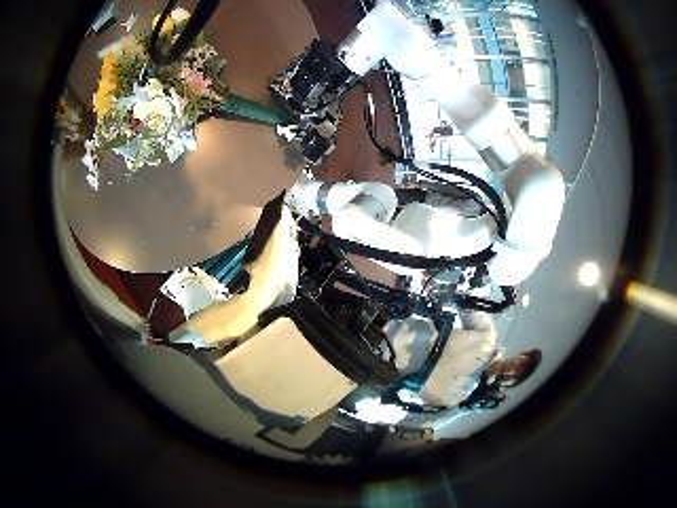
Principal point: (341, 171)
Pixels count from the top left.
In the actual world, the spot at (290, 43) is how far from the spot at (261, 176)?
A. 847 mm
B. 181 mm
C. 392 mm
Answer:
C
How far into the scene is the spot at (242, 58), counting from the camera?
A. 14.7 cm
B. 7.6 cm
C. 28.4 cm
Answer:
C
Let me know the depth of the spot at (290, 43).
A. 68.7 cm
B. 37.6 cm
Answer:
B
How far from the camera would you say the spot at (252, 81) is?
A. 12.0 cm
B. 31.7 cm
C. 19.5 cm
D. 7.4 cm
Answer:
B
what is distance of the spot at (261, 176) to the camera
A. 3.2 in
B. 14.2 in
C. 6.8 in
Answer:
B
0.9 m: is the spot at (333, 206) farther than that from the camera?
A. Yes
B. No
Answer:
B
